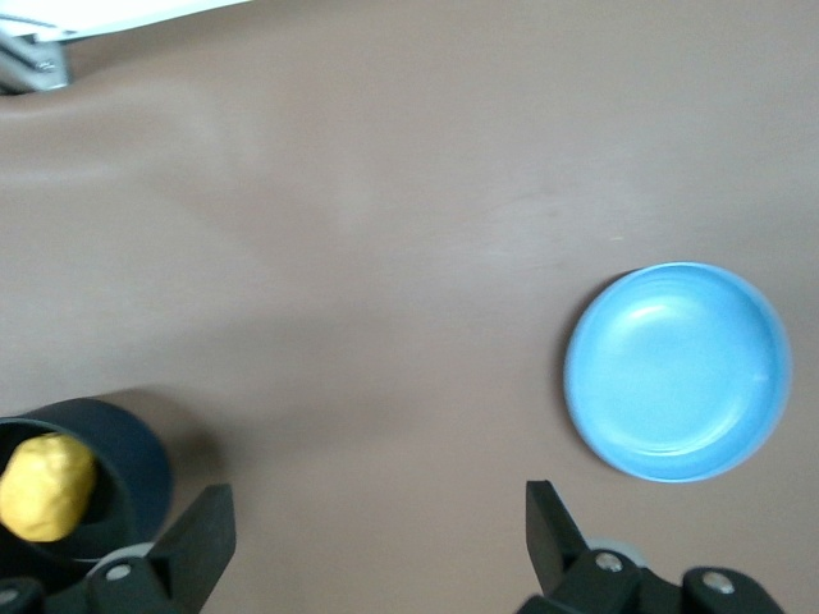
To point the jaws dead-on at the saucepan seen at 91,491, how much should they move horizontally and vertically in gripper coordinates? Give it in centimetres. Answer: left: 26.8 cm, down: 13.1 cm
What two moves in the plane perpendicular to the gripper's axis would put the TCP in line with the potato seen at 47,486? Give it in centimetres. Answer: left: 28.1 cm, down: 10.9 cm
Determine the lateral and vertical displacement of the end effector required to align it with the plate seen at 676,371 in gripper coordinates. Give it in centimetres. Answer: right: 25.5 cm, down: 3.1 cm
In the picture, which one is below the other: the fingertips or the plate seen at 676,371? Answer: the fingertips
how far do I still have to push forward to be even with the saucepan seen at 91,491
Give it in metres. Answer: 0.255 m
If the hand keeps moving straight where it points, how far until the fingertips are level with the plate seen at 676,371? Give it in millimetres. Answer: 283 mm
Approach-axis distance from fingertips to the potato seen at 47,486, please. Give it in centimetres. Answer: 22.2 cm
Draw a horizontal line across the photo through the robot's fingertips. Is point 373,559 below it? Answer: yes
